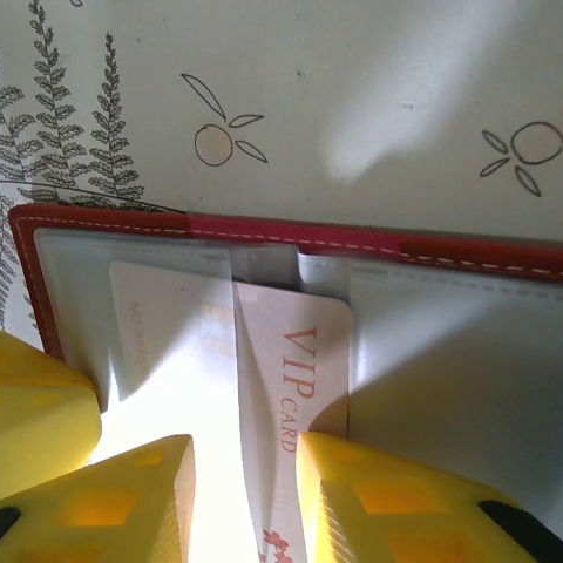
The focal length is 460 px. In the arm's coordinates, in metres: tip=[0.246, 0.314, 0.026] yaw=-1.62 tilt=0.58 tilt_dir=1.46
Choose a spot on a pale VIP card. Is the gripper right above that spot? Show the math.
Pale VIP card: pixel (293, 334)
Spot straight below the gripper: (268, 430)
Error right in the picture ≈ 0.006 m
Error up in the picture ≈ 0.025 m
Picture right, in the arm's axes = (cos(yaw), sin(yaw)) = (cos(-1.62), sin(-1.62)) = (-0.049, -0.999)
Picture up, in the arm's axes = (-sin(yaw), cos(yaw)) = (0.999, -0.049)
Move = error right × picture right + error up × picture up = 0.006 × (-0.049, -0.999) + 0.025 × (0.999, -0.049) = (0.025, -0.007) m
Target = tip + move = (0.246, 0.314) + (0.025, -0.007) = (0.271, 0.307) m
Distance to move = √(0.025² + (-0.007)²) = 0.026 m
Lined up (within 0.02 m)? 0.026 ≥ 0.02, so no
